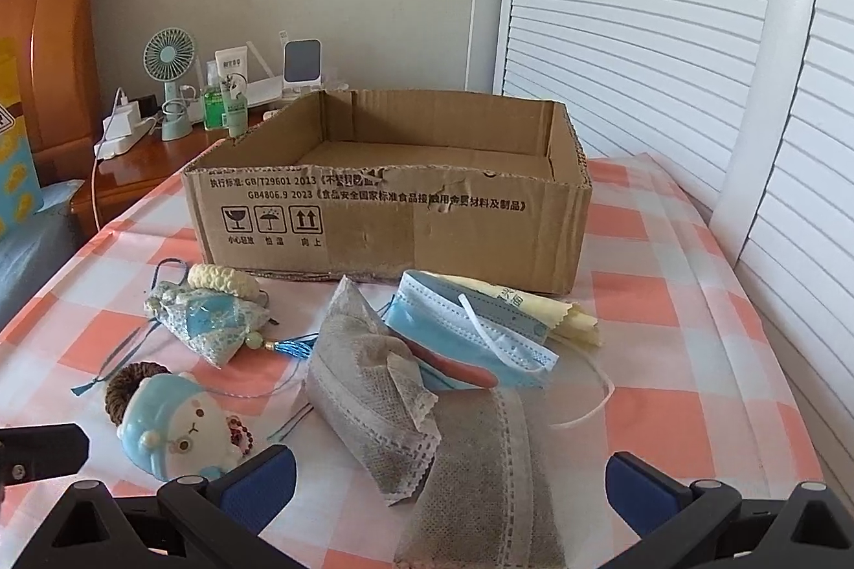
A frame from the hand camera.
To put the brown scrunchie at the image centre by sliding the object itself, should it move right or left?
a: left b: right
b
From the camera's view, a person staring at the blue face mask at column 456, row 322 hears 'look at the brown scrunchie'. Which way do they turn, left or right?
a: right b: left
b
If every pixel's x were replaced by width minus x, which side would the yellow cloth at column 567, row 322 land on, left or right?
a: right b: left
b
